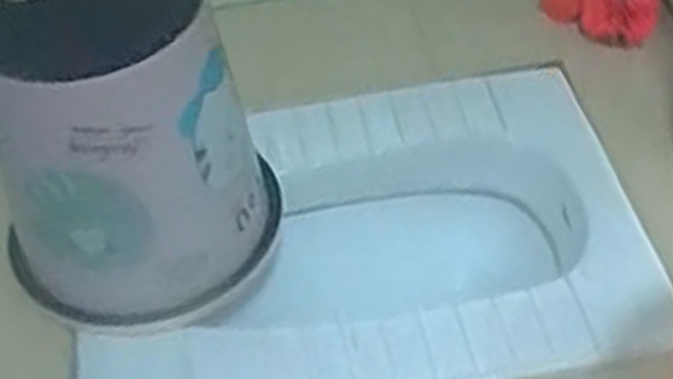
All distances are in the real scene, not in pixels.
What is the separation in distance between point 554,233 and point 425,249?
142 millimetres

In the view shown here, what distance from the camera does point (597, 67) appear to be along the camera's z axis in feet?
4.484

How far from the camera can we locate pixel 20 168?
3.421 ft

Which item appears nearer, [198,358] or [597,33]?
[198,358]

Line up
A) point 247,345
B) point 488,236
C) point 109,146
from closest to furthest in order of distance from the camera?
point 109,146
point 247,345
point 488,236

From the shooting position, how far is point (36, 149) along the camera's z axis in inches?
39.37

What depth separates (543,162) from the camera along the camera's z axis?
1.255 metres

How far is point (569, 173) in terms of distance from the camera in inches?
48.65

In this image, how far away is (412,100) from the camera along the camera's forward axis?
1.266m

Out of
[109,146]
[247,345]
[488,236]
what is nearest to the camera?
[109,146]

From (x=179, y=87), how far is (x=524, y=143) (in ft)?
1.524

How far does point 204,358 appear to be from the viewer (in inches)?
42.16

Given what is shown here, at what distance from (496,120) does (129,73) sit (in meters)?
0.495

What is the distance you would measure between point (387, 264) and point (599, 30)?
1.251 ft

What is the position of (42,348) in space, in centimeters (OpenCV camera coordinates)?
(-28.6, 15.5, 114.0)

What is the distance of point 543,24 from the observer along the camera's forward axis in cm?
138.9

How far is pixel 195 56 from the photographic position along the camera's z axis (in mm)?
954

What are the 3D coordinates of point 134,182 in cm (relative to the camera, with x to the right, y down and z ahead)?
(-17.8, -0.6, 102.6)

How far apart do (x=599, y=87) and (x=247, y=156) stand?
19.91 inches

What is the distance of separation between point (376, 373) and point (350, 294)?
0.218 metres

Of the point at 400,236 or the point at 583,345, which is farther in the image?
the point at 400,236

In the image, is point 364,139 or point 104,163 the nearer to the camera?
point 104,163

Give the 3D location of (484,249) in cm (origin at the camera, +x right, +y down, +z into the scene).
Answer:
(16.2, 6.6, 125.3)
